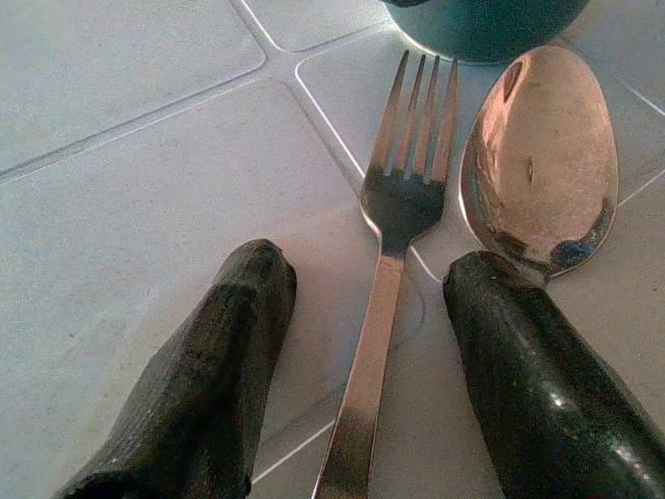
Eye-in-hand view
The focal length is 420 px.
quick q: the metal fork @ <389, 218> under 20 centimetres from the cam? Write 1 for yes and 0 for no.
1
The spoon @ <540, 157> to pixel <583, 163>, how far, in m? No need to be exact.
roughly 0.01 metres
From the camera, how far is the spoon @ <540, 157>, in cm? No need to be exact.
roughly 11 centimetres
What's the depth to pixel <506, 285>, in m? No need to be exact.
roughly 0.08 metres
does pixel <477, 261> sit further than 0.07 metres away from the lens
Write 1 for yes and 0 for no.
1
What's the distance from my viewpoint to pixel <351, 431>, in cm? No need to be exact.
roughly 8 centimetres
